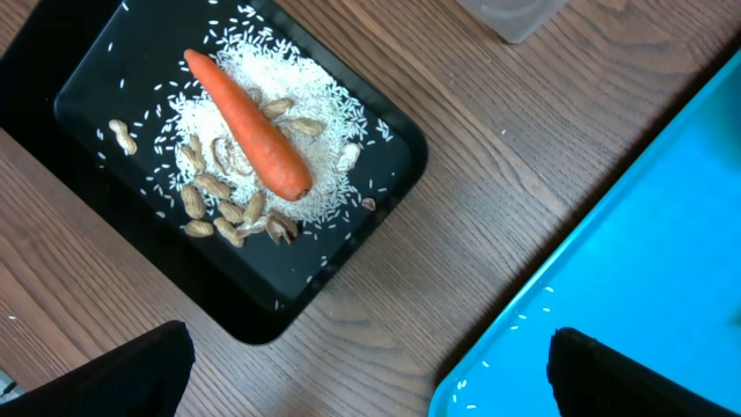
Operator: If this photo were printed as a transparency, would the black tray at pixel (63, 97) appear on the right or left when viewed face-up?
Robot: left
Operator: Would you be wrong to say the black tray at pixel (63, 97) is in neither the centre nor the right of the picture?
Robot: no
